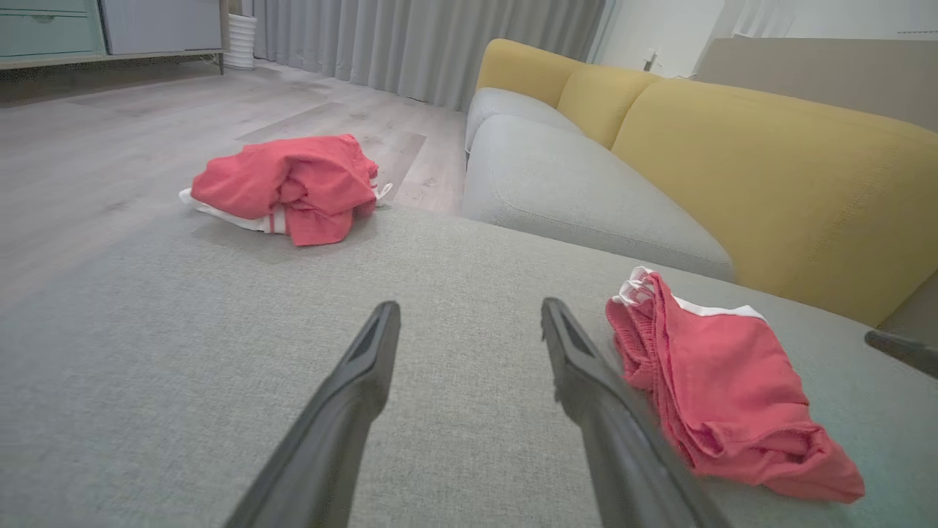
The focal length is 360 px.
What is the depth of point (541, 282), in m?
0.362
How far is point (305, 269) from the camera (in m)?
0.297
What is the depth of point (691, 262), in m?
0.713
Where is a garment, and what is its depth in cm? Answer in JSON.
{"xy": [291, 185], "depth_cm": 30.7}
